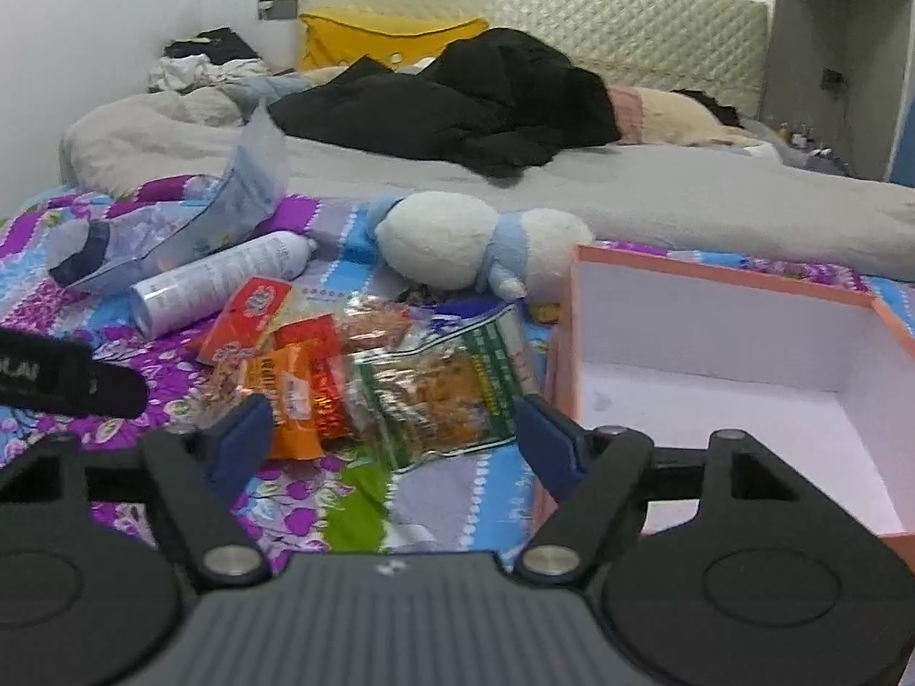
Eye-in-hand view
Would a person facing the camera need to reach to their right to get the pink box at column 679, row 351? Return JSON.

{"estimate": "no"}

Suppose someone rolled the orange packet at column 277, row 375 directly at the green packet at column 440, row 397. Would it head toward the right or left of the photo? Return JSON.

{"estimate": "right"}

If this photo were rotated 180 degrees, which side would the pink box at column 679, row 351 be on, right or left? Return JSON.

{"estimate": "left"}

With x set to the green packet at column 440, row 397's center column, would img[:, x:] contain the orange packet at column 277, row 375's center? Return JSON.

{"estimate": "no"}

